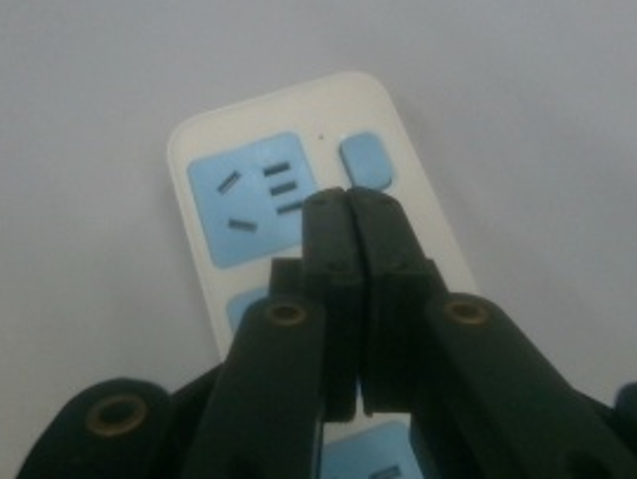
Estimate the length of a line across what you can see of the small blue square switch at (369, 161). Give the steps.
Actual size ≈ 1.3 cm
Edges: (348, 171), (387, 154)
Size in pixels = √((387 - 348)² + (171 - 154)²) = 43 px
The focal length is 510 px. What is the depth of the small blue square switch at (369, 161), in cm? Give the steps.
Distance = focal length · actual size / size in pixels = 510 · 1.3 / 43 = 15.4 cm
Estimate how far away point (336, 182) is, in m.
0.150
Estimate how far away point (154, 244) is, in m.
0.175
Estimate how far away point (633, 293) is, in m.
0.168
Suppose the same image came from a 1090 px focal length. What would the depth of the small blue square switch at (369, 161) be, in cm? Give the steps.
Distance = focal length · actual size / size in pixels = 1090 · 1.3 / 43 = 33.0 cm
